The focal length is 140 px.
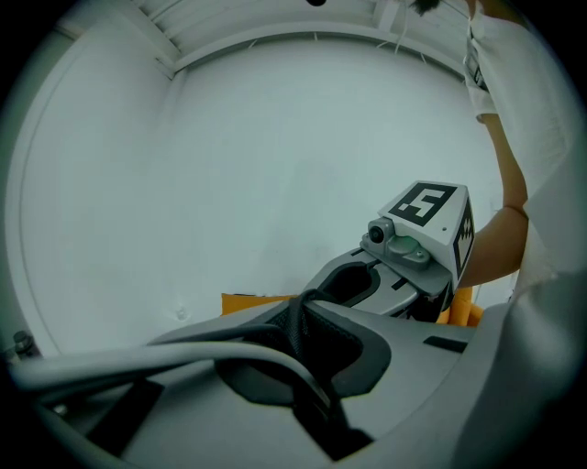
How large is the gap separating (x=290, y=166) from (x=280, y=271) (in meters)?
0.595

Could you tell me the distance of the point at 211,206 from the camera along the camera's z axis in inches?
30.67

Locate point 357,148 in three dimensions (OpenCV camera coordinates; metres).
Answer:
(0.353, -0.479, 0.665)

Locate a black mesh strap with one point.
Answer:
(296, 326)

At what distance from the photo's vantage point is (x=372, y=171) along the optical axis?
0.667 meters

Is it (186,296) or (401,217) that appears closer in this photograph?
(401,217)

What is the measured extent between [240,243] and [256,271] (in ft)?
0.627

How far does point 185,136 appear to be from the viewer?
0.756 metres

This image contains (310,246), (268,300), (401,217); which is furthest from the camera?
(310,246)

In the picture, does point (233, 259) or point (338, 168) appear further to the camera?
point (233, 259)

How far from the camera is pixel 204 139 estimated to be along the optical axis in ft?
2.449

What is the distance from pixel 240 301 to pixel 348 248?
63.1cm

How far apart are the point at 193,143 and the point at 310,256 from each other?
111.8cm

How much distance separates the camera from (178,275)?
84.1 centimetres

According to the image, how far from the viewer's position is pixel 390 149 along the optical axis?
0.637 m

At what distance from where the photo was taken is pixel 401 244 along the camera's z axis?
0.113 m

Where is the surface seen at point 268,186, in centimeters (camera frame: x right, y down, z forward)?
(-14.4, -26.7, 74.2)

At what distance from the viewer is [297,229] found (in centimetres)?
74.5
